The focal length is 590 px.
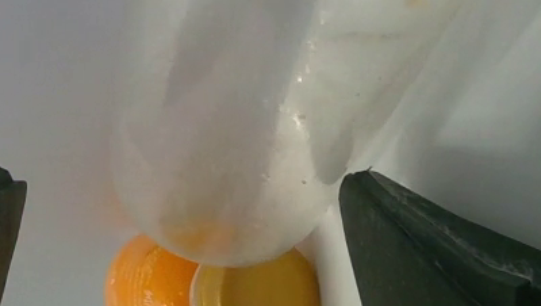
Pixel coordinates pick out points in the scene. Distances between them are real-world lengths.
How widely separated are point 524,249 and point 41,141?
0.19 metres

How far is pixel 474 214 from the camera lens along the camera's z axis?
0.13 metres

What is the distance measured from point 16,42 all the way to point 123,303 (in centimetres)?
11.8

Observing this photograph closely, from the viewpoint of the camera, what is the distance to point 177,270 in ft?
0.72

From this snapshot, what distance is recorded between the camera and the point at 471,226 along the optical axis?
10.7 cm

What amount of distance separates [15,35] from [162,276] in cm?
10.4

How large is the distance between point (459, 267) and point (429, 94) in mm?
58

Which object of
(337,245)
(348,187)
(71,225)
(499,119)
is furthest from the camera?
(71,225)

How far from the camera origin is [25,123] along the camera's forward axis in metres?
0.22

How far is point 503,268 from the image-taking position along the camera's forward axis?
0.09 metres

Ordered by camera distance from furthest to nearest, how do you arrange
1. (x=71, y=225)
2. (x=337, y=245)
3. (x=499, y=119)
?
(x=71, y=225) → (x=337, y=245) → (x=499, y=119)

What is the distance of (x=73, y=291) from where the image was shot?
315mm

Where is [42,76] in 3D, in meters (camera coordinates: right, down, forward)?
(-0.084, -0.028, 0.206)

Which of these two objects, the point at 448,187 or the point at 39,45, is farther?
the point at 39,45

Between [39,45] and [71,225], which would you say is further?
[71,225]

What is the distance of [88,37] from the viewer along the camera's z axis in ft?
0.65

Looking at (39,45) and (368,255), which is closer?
(368,255)

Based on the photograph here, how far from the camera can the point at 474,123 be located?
127mm

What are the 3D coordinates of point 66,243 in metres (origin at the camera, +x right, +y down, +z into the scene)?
(-0.100, 0.044, 0.282)

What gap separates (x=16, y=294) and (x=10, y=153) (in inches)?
4.30

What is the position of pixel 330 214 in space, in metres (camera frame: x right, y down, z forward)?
(0.018, 0.019, 0.192)

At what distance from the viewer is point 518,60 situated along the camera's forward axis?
0.12 metres

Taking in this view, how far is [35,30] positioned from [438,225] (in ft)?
0.48
